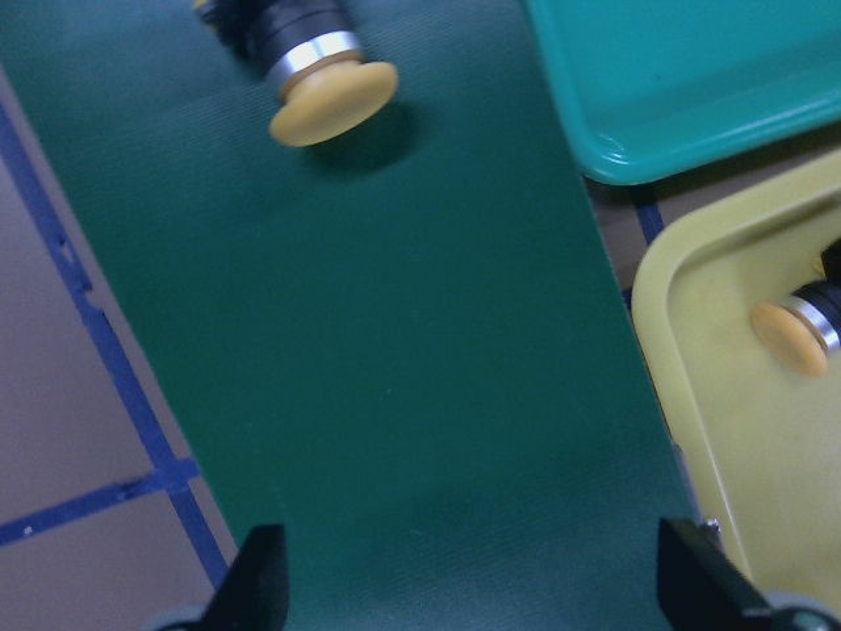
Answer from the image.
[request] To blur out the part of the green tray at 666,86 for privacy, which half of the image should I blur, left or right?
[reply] Right
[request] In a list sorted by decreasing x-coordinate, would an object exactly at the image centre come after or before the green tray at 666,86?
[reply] After
